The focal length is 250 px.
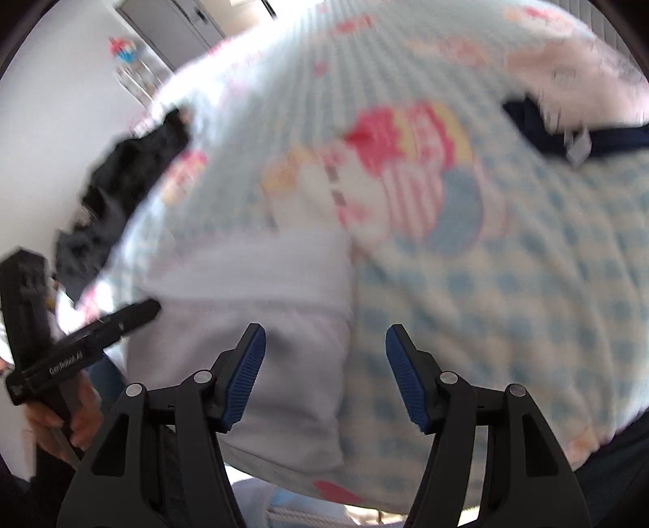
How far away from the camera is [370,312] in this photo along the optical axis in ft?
0.503

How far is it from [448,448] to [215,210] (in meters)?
0.294

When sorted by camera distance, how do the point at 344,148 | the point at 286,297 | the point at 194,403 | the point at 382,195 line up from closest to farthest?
the point at 194,403, the point at 286,297, the point at 382,195, the point at 344,148

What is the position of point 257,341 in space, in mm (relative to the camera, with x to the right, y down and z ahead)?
(-29, 34, 105)

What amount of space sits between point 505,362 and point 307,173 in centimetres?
22.9

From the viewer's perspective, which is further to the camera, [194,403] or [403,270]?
[403,270]

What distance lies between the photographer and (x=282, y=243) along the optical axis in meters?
0.182

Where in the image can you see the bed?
(527,284)

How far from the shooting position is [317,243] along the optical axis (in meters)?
0.177

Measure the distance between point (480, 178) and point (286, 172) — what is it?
0.613ft

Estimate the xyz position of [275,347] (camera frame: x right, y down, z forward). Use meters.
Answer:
(-0.028, 0.049, 0.142)

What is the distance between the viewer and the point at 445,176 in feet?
0.565

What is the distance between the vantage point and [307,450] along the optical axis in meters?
0.124

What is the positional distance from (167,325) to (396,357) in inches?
7.38

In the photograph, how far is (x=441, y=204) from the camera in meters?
0.164

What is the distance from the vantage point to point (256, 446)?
13.2 cm

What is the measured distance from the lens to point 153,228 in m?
0.326

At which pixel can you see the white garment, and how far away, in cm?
[259,300], 15.4 cm

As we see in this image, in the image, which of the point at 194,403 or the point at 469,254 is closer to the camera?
the point at 194,403
